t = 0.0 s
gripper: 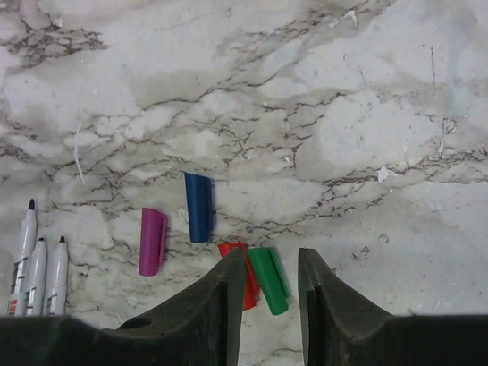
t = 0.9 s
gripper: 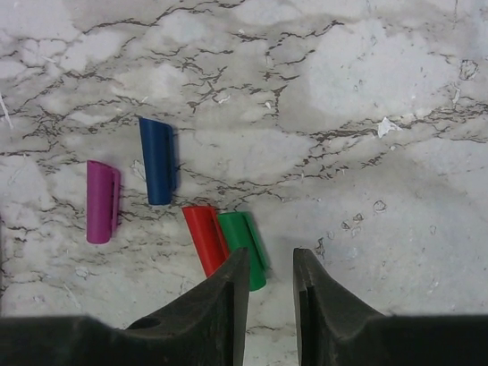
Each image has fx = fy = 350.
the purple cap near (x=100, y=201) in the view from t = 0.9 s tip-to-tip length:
4.1 centimeters
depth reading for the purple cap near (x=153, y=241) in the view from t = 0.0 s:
21.3 centimeters
